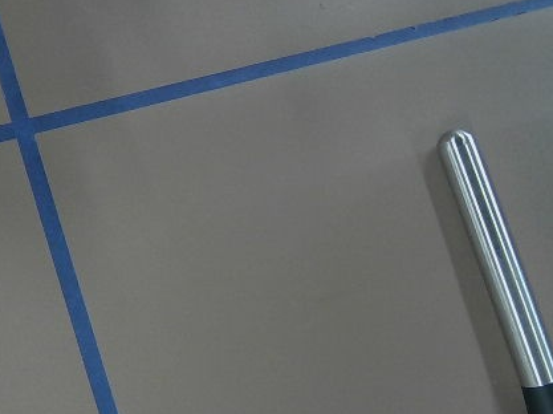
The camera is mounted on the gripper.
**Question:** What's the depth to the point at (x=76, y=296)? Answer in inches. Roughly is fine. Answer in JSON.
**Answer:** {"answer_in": 14}

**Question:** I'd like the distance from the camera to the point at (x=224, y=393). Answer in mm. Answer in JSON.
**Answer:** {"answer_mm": 370}

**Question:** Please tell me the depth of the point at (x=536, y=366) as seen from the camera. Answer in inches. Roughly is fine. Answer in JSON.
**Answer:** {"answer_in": 16}

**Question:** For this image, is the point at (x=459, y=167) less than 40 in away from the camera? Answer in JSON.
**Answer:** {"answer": true}

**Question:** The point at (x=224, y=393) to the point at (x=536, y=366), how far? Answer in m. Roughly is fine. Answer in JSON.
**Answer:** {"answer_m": 0.20}

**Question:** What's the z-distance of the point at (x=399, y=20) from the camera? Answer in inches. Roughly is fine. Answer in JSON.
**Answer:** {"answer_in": 17}

